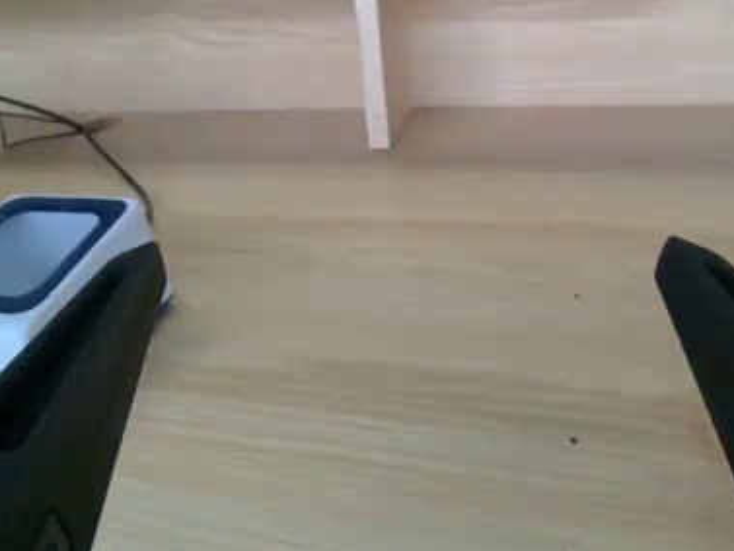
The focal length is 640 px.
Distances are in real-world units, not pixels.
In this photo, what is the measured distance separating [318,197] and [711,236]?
0.265m

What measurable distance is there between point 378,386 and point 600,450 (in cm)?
10.4

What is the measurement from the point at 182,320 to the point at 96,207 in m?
0.079

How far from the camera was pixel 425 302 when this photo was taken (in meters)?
0.359

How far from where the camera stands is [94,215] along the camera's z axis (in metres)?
0.343

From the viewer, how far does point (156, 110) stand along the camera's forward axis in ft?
2.322

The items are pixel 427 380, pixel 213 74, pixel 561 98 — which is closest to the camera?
pixel 427 380

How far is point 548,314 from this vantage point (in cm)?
33.5

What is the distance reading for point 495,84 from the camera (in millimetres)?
572

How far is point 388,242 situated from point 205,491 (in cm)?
20.2

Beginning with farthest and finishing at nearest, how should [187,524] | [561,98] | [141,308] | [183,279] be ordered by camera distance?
[561,98] > [183,279] > [187,524] > [141,308]

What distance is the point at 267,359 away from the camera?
33.5 cm

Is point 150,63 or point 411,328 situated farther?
point 150,63

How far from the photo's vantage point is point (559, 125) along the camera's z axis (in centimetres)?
52.9

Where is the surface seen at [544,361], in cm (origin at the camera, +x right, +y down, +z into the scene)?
(8.6, 4.2, 30.8)

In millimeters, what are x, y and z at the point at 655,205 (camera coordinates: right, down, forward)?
(187, -45, 411)

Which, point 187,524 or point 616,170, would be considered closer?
point 187,524

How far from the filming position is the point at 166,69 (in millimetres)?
678

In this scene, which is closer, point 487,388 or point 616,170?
point 487,388

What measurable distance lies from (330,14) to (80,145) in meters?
0.281

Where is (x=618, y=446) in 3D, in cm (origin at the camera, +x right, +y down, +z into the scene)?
(10.4, 7.1, 26.0)

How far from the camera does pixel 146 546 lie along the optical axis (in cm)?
25.2

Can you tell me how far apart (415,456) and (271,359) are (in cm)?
10.1
